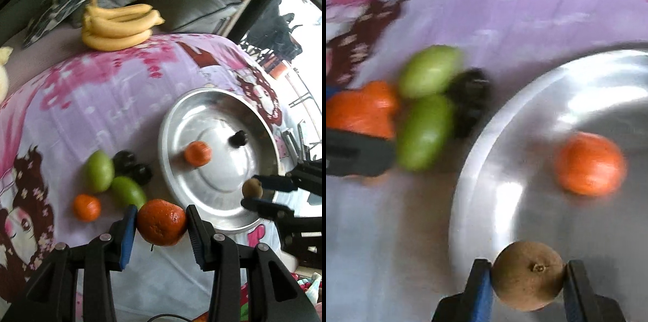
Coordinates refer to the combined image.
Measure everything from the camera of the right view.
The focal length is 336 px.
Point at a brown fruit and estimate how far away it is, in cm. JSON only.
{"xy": [529, 276], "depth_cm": 10.7}
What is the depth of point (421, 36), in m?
0.267
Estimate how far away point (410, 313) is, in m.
0.197
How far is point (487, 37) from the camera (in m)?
0.253
